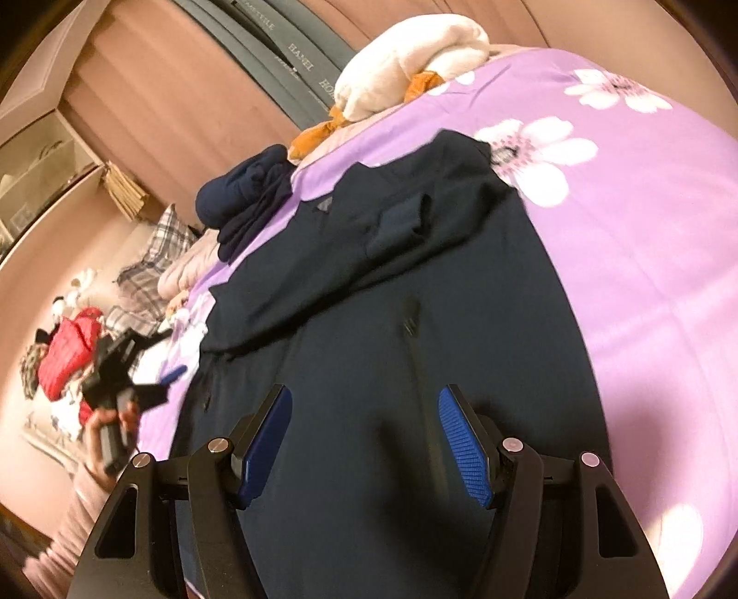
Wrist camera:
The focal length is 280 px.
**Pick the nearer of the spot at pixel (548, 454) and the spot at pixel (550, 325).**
the spot at pixel (548, 454)

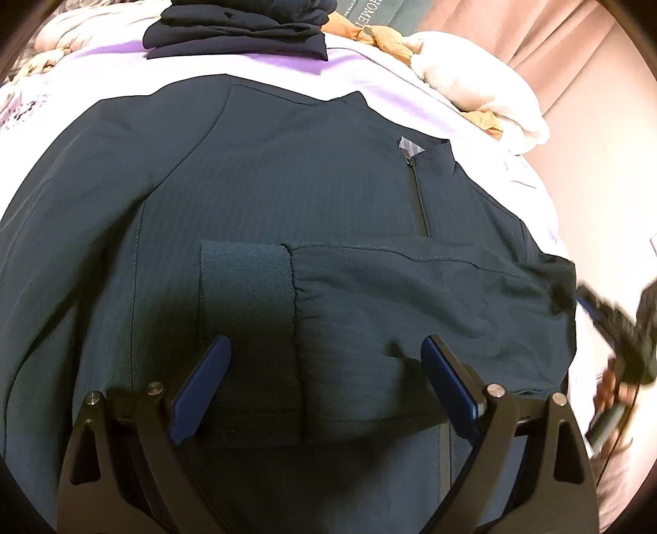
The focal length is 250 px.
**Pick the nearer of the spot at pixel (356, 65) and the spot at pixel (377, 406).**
the spot at pixel (377, 406)

